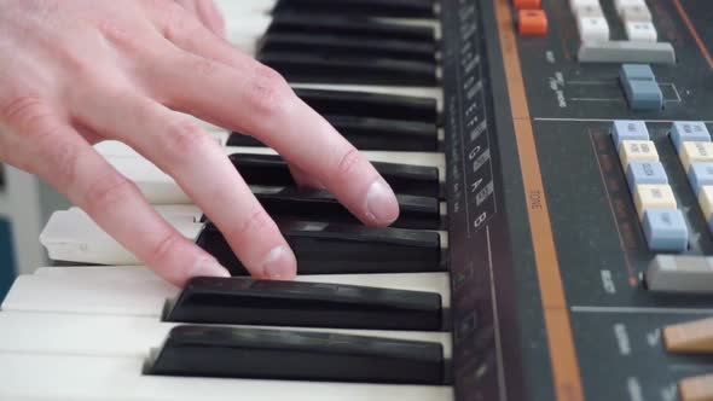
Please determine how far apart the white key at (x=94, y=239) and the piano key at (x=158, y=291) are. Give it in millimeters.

About 33 millimetres.

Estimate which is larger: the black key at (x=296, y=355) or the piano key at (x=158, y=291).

The piano key.

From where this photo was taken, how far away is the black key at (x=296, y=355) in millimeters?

About 393 millimetres.

